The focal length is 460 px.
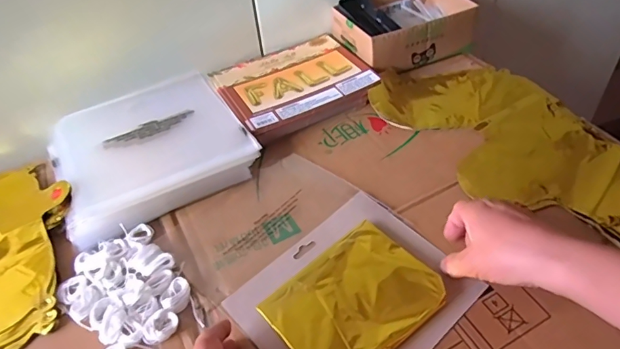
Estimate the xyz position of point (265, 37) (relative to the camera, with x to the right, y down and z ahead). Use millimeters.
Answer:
(-69, -211, 716)

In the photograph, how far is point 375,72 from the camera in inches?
25.76

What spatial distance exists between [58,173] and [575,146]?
24.71 inches

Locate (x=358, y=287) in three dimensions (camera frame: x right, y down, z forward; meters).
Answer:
(0.045, 0.105, 0.429)

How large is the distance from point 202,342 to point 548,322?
29.9cm

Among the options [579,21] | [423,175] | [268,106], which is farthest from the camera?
[579,21]

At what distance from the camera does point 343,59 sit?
0.687 metres

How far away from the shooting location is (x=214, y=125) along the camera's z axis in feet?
1.940

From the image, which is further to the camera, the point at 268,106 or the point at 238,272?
the point at 268,106

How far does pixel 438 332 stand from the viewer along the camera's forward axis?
1.342 ft

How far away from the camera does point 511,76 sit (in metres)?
0.665

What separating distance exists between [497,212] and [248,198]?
0.900 feet

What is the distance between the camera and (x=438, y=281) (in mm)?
423

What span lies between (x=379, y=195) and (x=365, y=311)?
14.8 cm

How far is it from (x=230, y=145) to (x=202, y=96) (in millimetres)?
126

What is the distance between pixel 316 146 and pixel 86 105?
0.358 metres

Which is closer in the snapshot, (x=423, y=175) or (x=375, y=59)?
(x=423, y=175)

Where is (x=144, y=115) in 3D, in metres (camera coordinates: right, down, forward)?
(-0.226, -0.080, 0.631)

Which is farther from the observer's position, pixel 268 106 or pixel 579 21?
pixel 579 21

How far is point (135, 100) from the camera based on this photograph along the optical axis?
0.653 metres

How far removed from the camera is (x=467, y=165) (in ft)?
1.775

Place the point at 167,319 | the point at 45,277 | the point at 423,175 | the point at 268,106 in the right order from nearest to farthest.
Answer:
the point at 167,319 < the point at 45,277 < the point at 423,175 < the point at 268,106

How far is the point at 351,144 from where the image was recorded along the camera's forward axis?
589 mm
